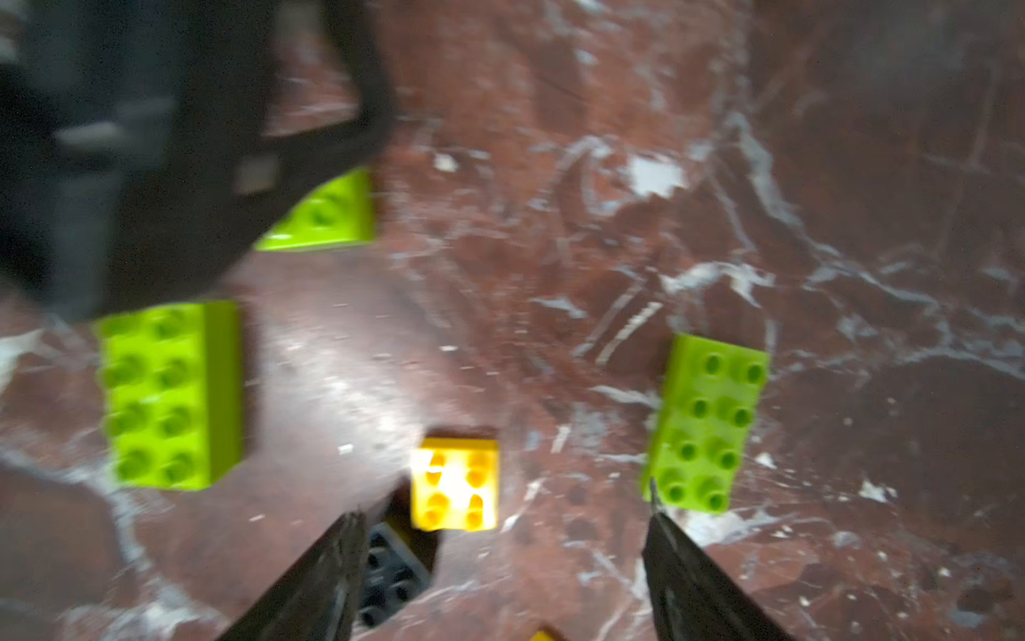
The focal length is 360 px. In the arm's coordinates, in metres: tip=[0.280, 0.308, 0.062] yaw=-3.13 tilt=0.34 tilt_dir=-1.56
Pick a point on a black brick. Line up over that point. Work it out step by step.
Black brick: at (392, 577)
Going straight down, the gripper lands at: (504, 435)
Gap right in the image ≈ -0.043 m
Gap up in the image ≈ -0.045 m
Image right, in the arm's axes = (cos(yaw), sin(yaw)) = (cos(-3.13), sin(-3.13)) = (-1.000, -0.012)
Image up, in the arm's axes = (-sin(yaw), cos(yaw)) = (0.012, -1.000)
Move = gap right * image right + gap up * image up = -0.043 * (-1.000, -0.012) + (-0.045) * (0.012, -1.000) = (0.042, 0.046) m
Goal = tip + move = (0.280, 0.308) + (0.042, 0.046) = (0.322, 0.354) m
Length of the move = sqrt(0.042^2 + 0.046^2) = 0.062 m
Lined up already (within 0.02 m)? 0.062 >= 0.02, so no
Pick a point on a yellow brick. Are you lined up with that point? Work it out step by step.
Yellow brick: at (454, 484)
Going straight down, the gripper lands at: (504, 435)
Gap right in the image ≈ -0.019 m
Gap up in the image ≈ -0.015 m
Image right, in the arm's axes = (cos(yaw), sin(yaw)) = (cos(-3.13), sin(-3.13)) = (-1.000, -0.012)
Image up, in the arm's axes = (-sin(yaw), cos(yaw)) = (0.012, -1.000)
Move = gap right * image right + gap up * image up = -0.019 * (-1.000, -0.012) + (-0.015) * (0.012, -1.000) = (0.019, 0.015) m
Goal = tip + move = (0.280, 0.308) + (0.019, 0.015) = (0.299, 0.323) m
Length of the move = sqrt(0.019^2 + 0.015^2) = 0.024 m
Lined up (within 0.02 m)? 0.024 >= 0.02, so no
